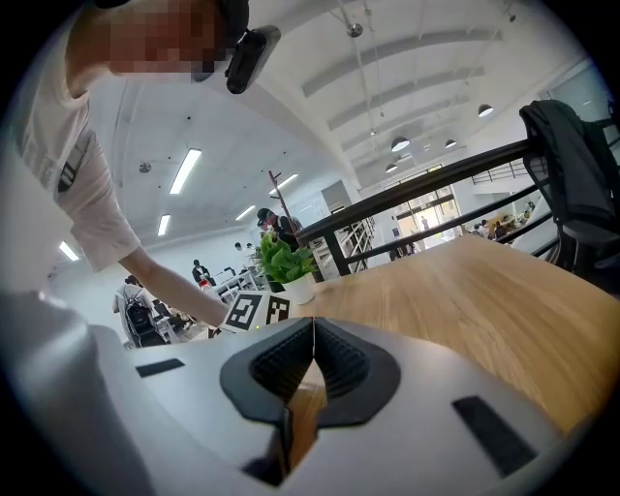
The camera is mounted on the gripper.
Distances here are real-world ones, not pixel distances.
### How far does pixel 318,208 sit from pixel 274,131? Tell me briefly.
Around 10.8 feet.

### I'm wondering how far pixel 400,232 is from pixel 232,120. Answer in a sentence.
I get 25.9 feet.

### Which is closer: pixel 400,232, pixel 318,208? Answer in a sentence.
That's pixel 318,208.

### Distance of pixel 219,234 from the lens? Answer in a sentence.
It's roughly 20.1 feet from the lens.

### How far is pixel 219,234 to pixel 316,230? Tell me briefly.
Estimated: 22.7 feet.

